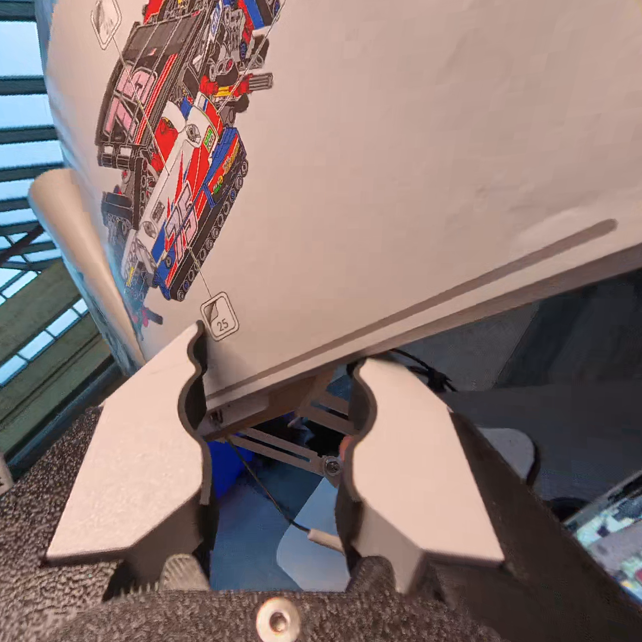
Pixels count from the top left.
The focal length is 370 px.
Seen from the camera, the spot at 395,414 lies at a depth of 0.091 m.
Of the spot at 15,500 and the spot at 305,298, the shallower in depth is the spot at 15,500.
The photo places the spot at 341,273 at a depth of 0.107 m.
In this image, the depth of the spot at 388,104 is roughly 0.094 m.
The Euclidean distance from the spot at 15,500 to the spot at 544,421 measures 0.279 m.
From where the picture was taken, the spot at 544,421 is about 0.252 m away.
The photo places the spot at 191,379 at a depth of 0.097 m.
